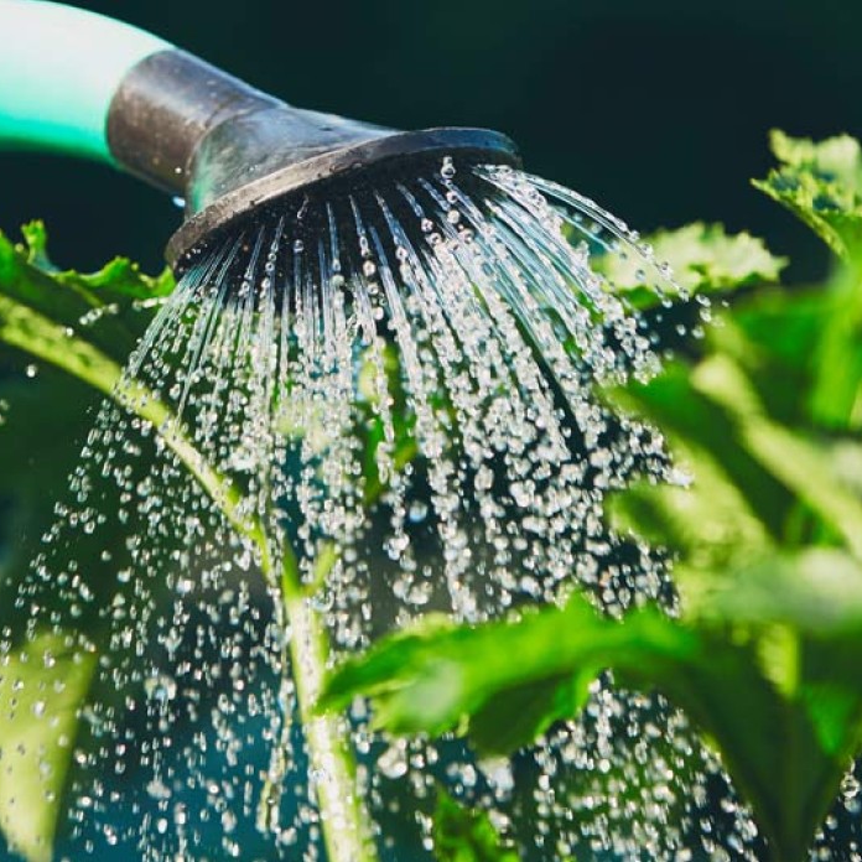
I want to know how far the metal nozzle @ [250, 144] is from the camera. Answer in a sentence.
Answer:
The z-distance from the camera to the metal nozzle @ [250, 144] is 64.0 cm.
